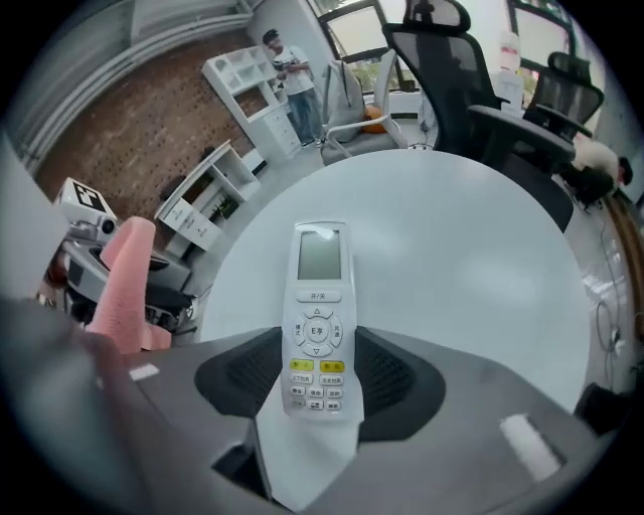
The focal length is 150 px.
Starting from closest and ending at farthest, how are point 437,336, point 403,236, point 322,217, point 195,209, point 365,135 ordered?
point 437,336 → point 403,236 → point 322,217 → point 365,135 → point 195,209

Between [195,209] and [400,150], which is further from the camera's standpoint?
[195,209]

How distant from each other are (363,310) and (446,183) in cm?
17.3

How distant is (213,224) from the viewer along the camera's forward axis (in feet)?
5.343

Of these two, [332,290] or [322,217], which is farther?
[322,217]

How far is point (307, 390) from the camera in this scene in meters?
0.085

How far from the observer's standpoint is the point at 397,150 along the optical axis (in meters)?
0.198

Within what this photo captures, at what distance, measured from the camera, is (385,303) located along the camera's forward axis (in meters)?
0.114

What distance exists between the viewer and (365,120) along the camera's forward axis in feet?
2.164

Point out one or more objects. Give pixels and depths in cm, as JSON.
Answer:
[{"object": "remote control", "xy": [316, 303], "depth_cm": 10.2}]

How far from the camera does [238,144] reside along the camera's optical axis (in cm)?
181.1

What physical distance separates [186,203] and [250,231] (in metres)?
1.801

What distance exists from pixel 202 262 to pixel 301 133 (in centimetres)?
226.8

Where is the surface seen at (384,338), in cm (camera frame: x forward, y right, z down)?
(7.3, 3.4, 4.6)

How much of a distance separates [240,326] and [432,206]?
0.248 m

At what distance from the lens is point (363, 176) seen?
200mm

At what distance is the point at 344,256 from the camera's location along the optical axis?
0.357ft

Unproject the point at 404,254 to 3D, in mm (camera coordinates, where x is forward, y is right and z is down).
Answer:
(125, 73, 1)
